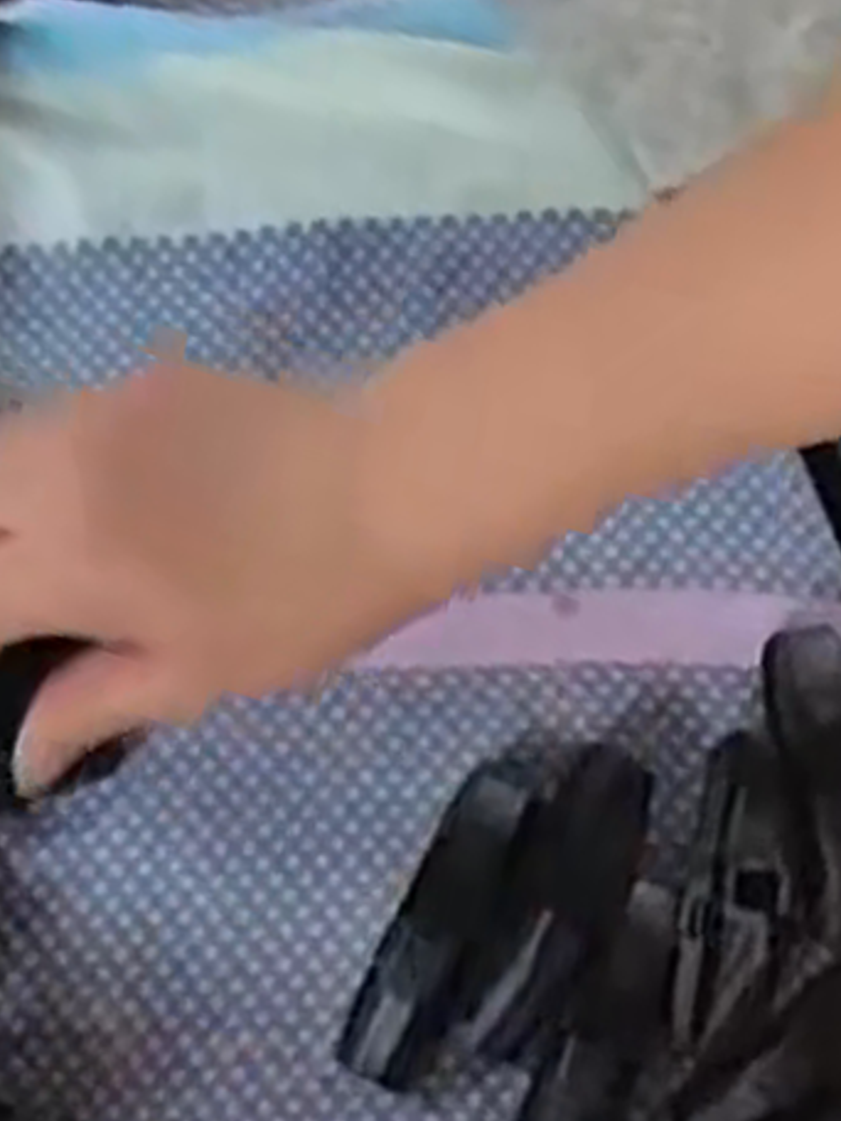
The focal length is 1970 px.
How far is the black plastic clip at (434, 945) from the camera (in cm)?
44.3
